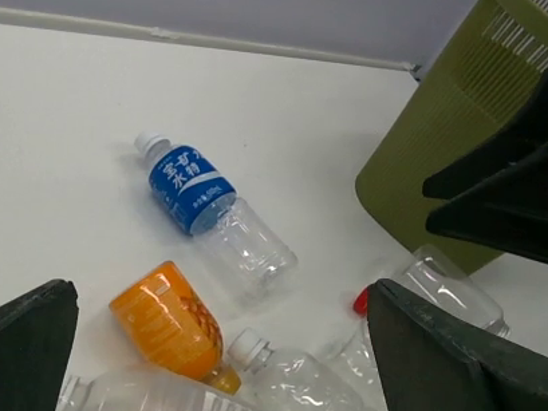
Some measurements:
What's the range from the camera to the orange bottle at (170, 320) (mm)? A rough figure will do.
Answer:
Approx. 385 millimeters.
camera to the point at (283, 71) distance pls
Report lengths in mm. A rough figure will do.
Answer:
Approx. 796 millimeters.
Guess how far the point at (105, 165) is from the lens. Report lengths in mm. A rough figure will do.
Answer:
Approx. 527 millimeters.
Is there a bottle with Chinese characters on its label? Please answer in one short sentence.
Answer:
Yes, a bottle bears a label with Chinese characters.
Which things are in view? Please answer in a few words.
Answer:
Bottles, a basket, a table and black gripper fingers.
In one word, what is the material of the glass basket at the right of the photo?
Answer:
Plastic
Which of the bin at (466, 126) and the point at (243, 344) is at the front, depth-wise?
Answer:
The point at (243, 344).
